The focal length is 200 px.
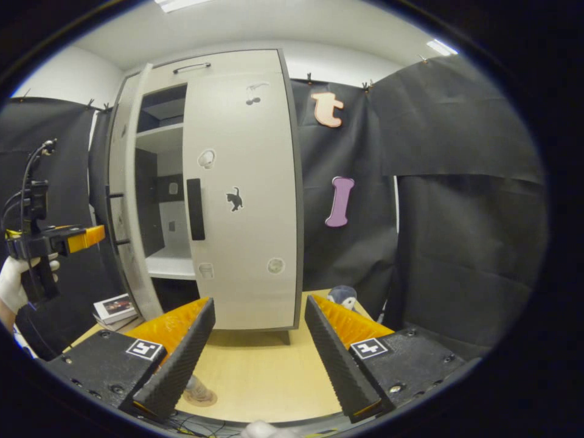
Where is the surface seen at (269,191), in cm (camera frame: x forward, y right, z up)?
(41.6, -4.7, 6.6)

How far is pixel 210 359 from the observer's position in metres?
0.413

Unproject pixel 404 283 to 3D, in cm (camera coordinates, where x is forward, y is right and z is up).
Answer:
(92.7, 66.4, -40.1)

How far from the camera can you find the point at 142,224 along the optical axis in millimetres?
522

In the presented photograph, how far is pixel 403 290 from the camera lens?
3.096 feet

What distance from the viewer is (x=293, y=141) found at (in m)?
0.416

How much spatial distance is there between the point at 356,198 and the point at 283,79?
816 millimetres

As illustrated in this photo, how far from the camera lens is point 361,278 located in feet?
3.691

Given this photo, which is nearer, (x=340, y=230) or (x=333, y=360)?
(x=333, y=360)

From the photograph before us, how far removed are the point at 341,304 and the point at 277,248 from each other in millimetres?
340

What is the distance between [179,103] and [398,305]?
1567 millimetres

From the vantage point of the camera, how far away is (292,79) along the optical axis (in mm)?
903

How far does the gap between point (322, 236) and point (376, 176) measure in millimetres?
519

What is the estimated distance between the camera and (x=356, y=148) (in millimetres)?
1014

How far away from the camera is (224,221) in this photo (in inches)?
15.83

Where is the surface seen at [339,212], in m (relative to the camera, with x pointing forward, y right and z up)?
(1.054, 0.265, 0.040)

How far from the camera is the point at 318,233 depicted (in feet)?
3.441

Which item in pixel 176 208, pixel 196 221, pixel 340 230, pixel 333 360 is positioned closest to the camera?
pixel 333 360

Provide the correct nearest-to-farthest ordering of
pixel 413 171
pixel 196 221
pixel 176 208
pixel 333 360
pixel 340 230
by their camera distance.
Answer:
pixel 333 360, pixel 196 221, pixel 176 208, pixel 413 171, pixel 340 230

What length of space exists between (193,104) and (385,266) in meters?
1.319

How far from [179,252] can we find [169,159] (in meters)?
0.416

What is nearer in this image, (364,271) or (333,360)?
(333,360)
